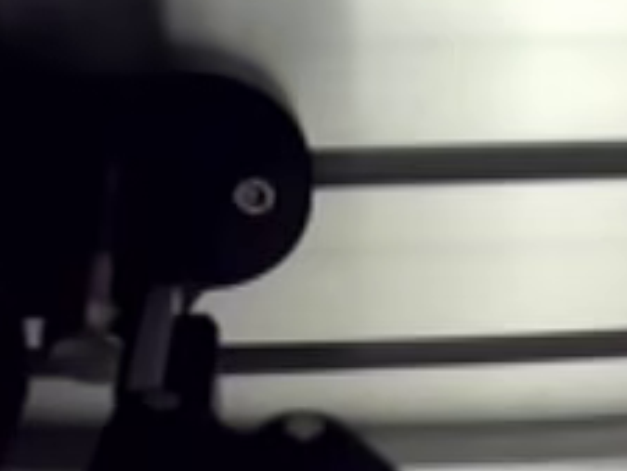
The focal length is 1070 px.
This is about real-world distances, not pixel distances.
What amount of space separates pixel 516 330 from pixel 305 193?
0.215 feet

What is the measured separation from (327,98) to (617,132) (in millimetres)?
59

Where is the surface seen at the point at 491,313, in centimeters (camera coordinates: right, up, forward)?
(4.0, -1.7, 23.6)

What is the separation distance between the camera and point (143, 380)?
5.67 inches

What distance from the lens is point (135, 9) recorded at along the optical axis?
0.195 meters

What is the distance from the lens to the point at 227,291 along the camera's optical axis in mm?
232

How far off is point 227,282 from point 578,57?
8.2 cm

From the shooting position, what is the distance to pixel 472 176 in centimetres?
21.9

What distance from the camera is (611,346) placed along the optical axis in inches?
9.74

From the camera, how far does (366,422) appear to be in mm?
257

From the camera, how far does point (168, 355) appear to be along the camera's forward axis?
6.08 inches

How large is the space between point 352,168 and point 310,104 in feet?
0.065

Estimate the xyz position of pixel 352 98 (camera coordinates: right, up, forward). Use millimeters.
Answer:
(8, 26, 206)

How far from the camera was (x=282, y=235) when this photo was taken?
209mm

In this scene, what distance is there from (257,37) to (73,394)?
0.103m

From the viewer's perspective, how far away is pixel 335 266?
0.229 meters

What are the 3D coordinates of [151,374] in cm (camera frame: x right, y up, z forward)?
(-2.2, -1.9, 14.7)
